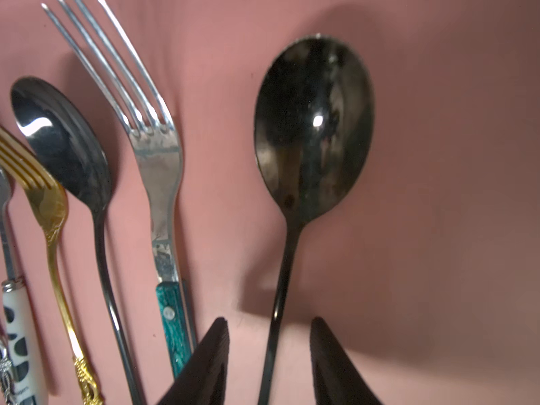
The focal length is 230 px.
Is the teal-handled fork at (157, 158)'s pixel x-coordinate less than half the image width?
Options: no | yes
yes

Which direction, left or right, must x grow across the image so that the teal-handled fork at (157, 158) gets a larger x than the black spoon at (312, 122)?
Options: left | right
left

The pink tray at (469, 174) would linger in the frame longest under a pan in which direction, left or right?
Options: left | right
right

